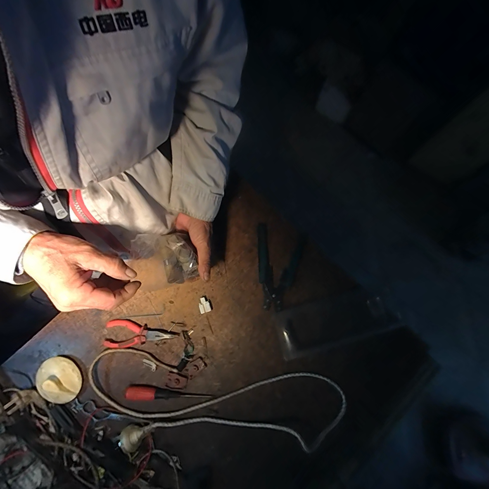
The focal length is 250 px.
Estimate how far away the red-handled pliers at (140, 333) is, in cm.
48.6
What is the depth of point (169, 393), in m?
0.450
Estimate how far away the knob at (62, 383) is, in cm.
45.6
